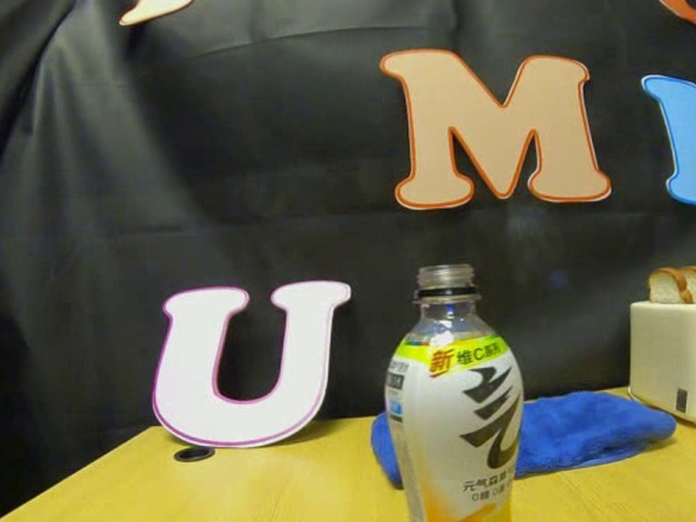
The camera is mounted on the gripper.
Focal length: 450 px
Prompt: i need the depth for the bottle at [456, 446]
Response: Around 158 millimetres

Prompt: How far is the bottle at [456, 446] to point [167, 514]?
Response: Around 318 millimetres

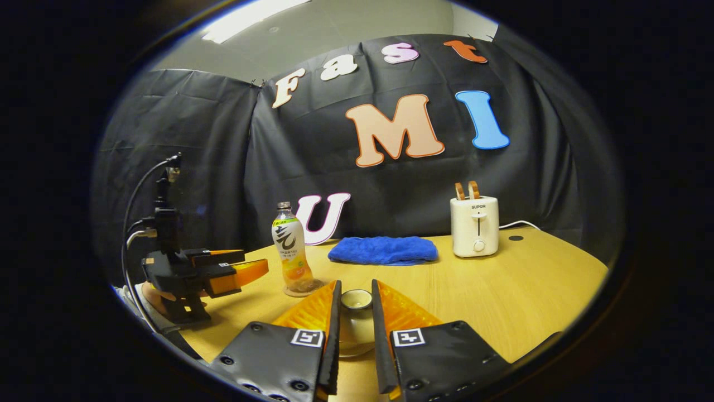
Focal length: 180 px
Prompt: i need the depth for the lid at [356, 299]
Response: Around 121 millimetres

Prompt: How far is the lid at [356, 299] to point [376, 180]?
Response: Around 666 millimetres

